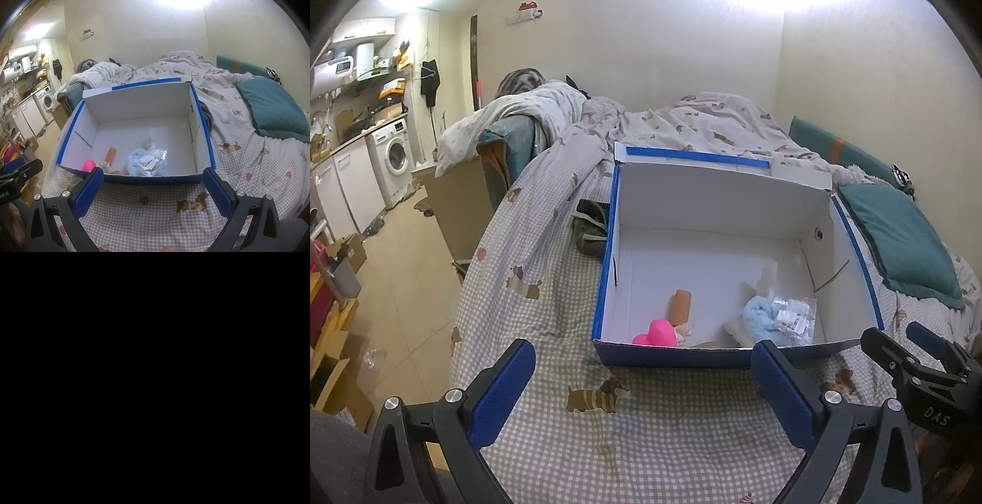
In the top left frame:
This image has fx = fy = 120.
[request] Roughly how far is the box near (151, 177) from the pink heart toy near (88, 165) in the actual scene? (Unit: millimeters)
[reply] 175 millimeters
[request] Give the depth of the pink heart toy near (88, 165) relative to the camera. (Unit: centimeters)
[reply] 25.4 centimeters
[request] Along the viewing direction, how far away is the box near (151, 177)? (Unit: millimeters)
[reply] 176 millimeters
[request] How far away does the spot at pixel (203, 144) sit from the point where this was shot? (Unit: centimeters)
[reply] 22.0 centimeters
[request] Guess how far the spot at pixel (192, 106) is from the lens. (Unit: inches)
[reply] 12.8 inches
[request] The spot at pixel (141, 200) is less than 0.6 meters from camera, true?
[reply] yes
